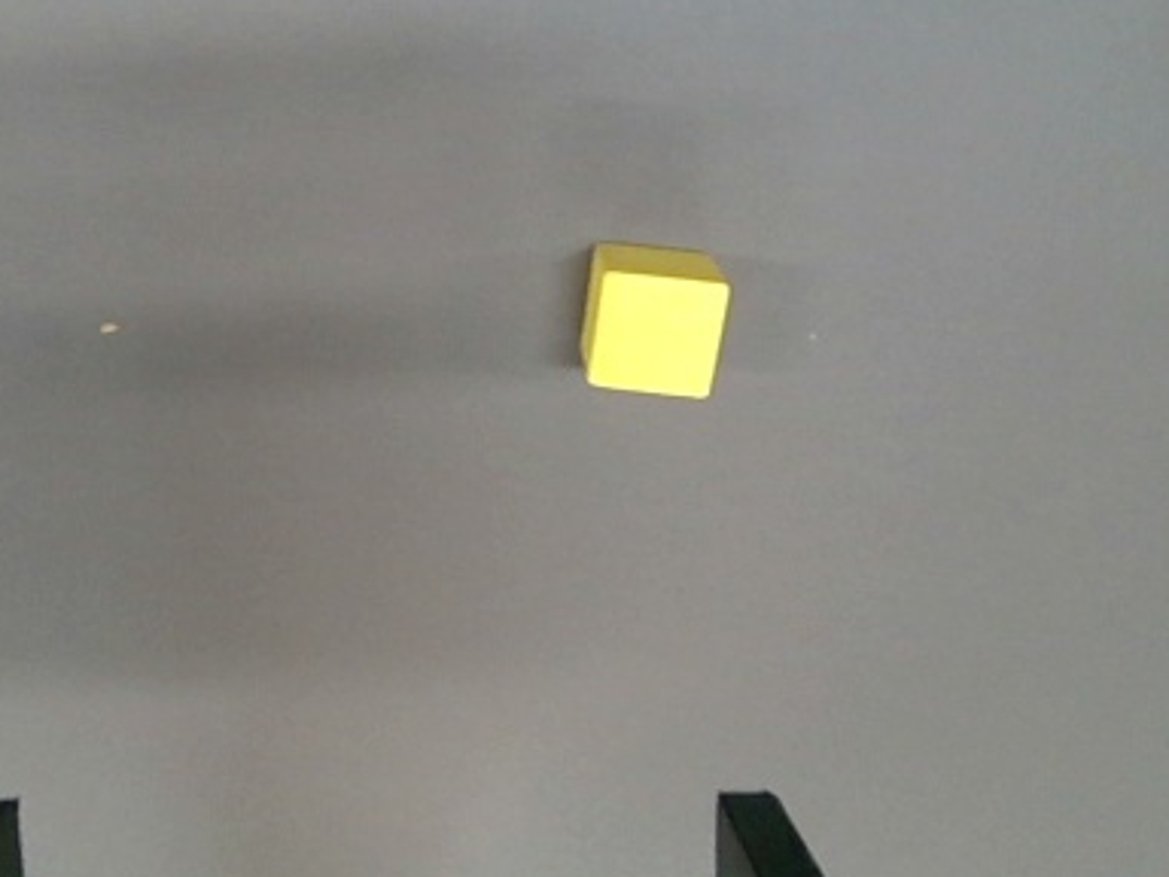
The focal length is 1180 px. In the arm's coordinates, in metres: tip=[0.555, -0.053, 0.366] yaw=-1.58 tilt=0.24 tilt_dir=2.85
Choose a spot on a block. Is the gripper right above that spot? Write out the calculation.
Block: at (652, 321)
Where the gripper would land: (473, 235)
Gap right in the image ≈ 0.074 m
Gap up in the image ≈ -0.025 m
Image right, in the arm's axes = (cos(yaw), sin(yaw)) = (cos(-1.58), sin(-1.58)) = (-0.009, -1.000)
Image up, in the arm's axes = (-sin(yaw), cos(yaw)) = (1.000, -0.009)
Move = gap right × image right + gap up × image up = 0.074 × (-0.009, -1.000) + (-0.025) × (1.000, -0.009) = (-0.026, -0.074) m
New position = tip + move = (0.555, -0.053) + (-0.026, -0.074) = (0.529, -0.127) m
Length of the move = √((-0.026)² + (-0.074)²) = 0.078 m
Lined up (within 0.02 m)? 0.078 ≥ 0.02, so no
